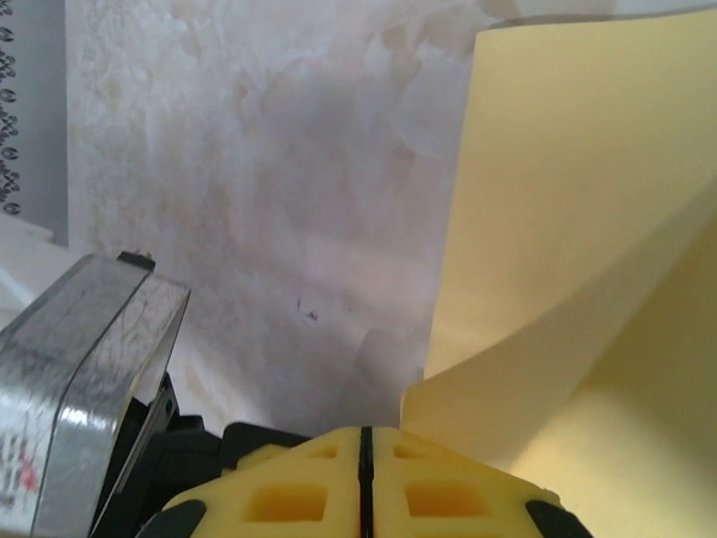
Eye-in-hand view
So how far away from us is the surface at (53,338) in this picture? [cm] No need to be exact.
8 centimeters.
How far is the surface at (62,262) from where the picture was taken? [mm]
102 millimeters.
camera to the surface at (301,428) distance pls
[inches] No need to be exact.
8 inches.
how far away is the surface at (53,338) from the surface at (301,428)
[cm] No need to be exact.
13 centimeters.
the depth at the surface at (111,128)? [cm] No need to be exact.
37 centimeters.
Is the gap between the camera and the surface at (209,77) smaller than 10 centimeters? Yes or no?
No.
